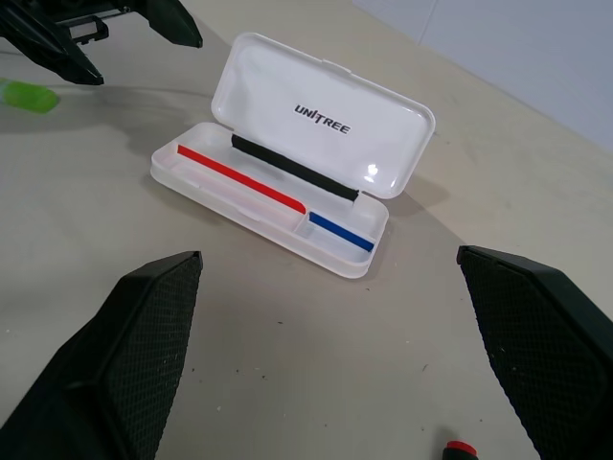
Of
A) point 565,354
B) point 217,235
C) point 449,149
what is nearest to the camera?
point 565,354

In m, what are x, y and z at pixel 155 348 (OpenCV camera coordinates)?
(-0.028, 0.023, 0.071)

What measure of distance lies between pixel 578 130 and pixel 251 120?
531 mm

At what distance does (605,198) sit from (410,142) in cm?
33.3

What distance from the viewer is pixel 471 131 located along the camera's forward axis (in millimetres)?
481

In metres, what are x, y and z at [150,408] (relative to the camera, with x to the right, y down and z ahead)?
(-0.028, 0.033, 0.068)

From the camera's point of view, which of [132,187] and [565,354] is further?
[132,187]

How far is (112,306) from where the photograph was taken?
6.7cm

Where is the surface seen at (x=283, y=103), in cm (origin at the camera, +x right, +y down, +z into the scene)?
(-1.4, -9.8, 29.4)

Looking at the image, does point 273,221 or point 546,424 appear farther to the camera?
point 273,221

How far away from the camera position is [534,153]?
0.482 metres

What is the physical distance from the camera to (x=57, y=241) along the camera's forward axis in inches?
9.34

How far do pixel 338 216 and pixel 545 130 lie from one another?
0.430 metres

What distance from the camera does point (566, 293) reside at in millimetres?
68

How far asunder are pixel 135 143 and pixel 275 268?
0.543 ft

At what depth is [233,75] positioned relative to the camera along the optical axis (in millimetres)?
301

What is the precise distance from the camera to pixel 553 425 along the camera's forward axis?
0.065 m

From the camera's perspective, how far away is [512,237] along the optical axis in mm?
350

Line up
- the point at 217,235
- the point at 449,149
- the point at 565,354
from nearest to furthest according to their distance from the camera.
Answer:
the point at 565,354 < the point at 217,235 < the point at 449,149

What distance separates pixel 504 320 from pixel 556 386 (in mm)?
17

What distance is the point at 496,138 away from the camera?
48.6 cm

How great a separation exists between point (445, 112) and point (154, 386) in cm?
51.9

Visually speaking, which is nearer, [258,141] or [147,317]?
[147,317]
